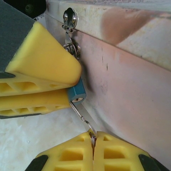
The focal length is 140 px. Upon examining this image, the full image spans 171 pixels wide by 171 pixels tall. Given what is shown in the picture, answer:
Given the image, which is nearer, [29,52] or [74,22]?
[29,52]

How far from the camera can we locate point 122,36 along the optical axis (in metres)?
0.061

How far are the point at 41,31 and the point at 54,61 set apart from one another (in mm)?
17

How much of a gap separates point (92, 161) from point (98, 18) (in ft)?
0.228

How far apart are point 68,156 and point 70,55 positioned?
0.188 feet

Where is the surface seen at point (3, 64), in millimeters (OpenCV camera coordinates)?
(-37, -9, 64)

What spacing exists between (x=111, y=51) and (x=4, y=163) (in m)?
0.231

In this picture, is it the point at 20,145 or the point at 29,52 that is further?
the point at 20,145

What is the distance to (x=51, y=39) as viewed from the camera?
7.9 cm

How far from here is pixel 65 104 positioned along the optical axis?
104 millimetres

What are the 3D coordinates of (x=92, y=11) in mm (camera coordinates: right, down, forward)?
(4, -40, 75)

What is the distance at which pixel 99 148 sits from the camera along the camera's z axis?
69 millimetres

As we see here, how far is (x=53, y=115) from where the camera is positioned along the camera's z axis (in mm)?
238

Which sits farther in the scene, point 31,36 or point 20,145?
point 20,145

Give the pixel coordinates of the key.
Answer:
[83, 118]

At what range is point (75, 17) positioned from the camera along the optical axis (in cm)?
9.2

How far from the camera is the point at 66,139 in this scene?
0.195 meters

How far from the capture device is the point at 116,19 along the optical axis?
0.061 m
